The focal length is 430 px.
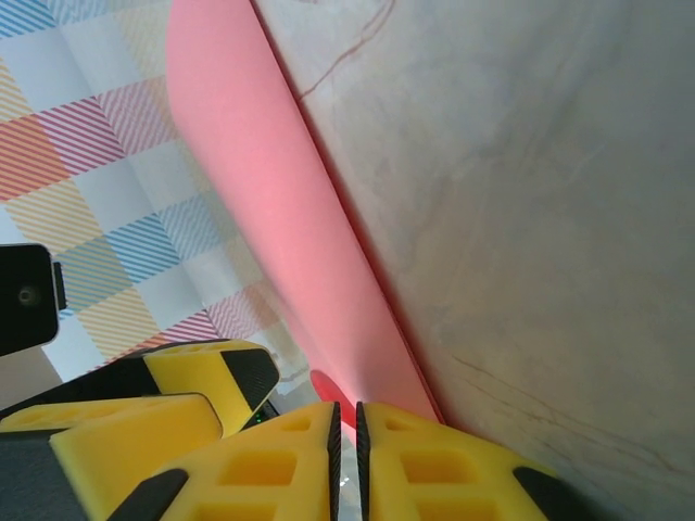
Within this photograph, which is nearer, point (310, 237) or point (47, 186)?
point (310, 237)

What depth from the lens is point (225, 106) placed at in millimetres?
108

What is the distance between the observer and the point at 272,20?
0.067m

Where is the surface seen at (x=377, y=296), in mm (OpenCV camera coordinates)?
(7, 7, 83)

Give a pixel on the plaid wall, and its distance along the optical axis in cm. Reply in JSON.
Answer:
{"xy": [98, 142], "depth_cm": 56.5}

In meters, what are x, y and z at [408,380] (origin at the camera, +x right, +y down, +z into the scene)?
(0.013, 0.024, 0.086)

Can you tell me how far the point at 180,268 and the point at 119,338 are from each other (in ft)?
0.447

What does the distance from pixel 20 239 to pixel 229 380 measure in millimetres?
530

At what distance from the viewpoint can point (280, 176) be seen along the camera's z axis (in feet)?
0.317

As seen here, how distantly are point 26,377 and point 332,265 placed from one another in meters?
0.155

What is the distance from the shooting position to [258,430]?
0.075 metres

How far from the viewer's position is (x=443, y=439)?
0.231 feet

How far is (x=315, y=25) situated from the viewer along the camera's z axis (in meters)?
0.058

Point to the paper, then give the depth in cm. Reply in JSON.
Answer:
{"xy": [272, 216], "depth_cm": 11.4}

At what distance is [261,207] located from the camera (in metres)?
0.118

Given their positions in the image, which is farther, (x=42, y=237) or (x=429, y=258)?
(x=42, y=237)

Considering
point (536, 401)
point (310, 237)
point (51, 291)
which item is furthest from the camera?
point (51, 291)

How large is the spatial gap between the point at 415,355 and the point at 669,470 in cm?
4.4

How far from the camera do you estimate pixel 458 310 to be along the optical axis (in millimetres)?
62
